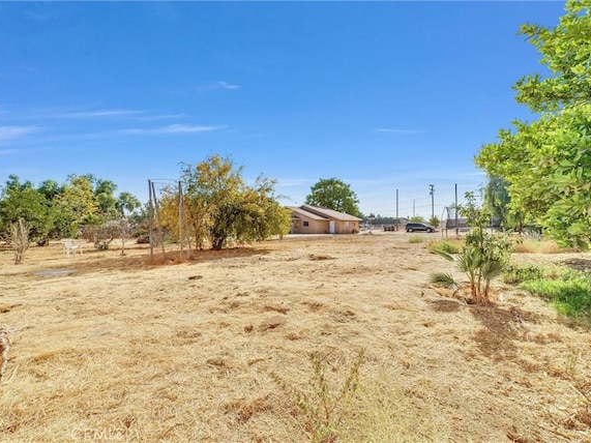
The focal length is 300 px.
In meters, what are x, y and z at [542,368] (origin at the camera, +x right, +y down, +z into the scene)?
(2.61, 1.56, 3.20)

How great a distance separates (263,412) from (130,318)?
3.13 meters

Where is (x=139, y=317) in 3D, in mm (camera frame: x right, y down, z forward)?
(-2403, 1473, 4586)

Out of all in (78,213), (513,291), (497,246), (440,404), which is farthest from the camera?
(78,213)

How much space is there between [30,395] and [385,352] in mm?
3390

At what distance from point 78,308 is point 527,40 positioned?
7.48 meters

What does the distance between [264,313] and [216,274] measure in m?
3.98

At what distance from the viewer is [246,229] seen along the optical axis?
50.2 feet

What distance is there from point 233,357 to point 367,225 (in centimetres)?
5713

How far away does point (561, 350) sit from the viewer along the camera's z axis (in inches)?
144

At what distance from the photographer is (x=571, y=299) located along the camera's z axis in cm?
564

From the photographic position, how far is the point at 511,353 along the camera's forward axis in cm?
357

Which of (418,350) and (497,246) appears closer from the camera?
(418,350)

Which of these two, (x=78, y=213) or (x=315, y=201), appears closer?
(x=78, y=213)

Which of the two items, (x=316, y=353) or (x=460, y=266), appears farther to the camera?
(x=460, y=266)

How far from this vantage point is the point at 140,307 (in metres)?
5.11

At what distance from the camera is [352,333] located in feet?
12.9

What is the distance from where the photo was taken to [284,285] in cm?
666

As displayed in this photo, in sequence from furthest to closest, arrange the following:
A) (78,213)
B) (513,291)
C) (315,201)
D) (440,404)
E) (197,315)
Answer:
(315,201) → (78,213) → (513,291) → (197,315) → (440,404)

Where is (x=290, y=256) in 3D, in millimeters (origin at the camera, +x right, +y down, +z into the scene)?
(-228, 1470, 12661)

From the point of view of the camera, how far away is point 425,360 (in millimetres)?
3291

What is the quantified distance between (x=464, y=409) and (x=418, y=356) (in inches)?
37.2

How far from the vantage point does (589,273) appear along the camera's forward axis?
749 centimetres
